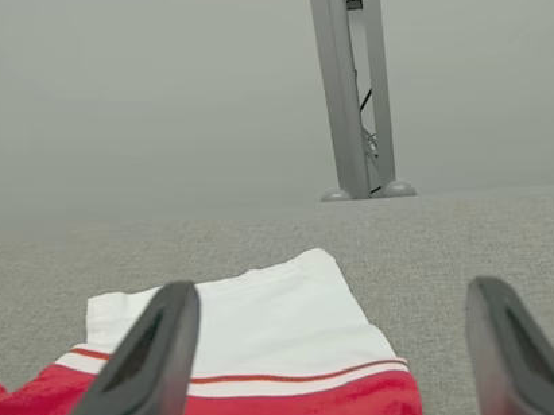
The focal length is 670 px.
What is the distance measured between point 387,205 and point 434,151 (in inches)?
12.16

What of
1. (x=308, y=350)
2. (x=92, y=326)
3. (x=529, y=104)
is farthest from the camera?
(x=529, y=104)

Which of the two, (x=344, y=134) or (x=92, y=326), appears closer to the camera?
(x=92, y=326)

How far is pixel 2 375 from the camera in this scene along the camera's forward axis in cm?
33.7

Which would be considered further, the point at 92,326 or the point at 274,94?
the point at 274,94

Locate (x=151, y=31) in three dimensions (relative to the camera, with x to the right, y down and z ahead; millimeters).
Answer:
(-132, -186, 725)

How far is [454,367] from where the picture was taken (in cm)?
28.2

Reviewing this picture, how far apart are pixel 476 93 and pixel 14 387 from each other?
1.802ft

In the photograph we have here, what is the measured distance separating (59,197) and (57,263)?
403mm

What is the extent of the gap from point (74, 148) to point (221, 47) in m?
0.22

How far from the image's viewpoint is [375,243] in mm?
400

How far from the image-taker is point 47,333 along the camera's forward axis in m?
0.37

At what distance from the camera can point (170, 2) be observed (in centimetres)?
70.8

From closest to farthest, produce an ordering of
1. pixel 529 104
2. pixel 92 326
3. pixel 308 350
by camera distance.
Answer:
pixel 308 350 → pixel 92 326 → pixel 529 104

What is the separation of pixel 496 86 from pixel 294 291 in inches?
17.47

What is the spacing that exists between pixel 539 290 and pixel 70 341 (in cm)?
24.3

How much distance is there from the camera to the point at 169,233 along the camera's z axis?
0.47m

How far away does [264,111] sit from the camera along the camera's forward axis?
2.440 ft

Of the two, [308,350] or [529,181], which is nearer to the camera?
[308,350]

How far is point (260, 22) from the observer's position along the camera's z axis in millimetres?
702

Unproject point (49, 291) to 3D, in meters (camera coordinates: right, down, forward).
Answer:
(-0.138, 0.051, 0.411)

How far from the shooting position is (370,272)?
0.36 metres

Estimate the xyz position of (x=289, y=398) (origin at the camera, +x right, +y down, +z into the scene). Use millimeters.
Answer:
(5, 79, 273)
